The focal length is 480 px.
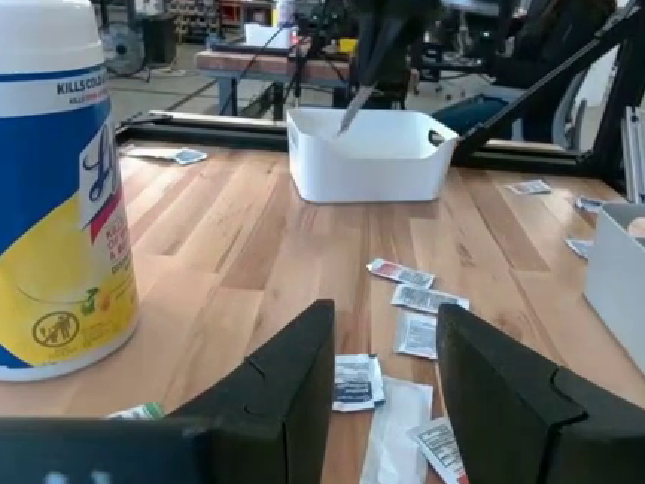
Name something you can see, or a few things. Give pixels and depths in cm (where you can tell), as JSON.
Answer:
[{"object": "yellow label", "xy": [51, 294], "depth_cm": 28.4}, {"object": "packet", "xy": [352, 110]}]

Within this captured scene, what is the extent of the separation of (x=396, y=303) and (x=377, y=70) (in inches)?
7.56

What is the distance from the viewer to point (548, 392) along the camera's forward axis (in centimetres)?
6.5

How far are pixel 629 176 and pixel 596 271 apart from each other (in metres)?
0.32

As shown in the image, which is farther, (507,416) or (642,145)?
(642,145)

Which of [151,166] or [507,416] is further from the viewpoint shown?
[151,166]

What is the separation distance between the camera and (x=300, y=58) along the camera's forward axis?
6.134 ft

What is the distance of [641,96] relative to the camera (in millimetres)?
642

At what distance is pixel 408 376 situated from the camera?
32.2 centimetres

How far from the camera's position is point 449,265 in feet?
1.50

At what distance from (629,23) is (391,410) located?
2.046 feet

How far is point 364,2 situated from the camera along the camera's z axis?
383 millimetres

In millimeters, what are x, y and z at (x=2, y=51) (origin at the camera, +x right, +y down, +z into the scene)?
(-144, -86, 225)

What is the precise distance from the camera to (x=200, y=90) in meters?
3.92

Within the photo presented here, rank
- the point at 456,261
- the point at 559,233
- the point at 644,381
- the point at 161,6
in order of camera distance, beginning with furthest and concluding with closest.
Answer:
the point at 161,6 → the point at 559,233 → the point at 456,261 → the point at 644,381

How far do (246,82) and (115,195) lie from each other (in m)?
2.38

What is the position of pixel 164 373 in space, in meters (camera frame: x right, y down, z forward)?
(-0.102, 0.085, 0.319)

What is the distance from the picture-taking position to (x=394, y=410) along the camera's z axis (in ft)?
0.96
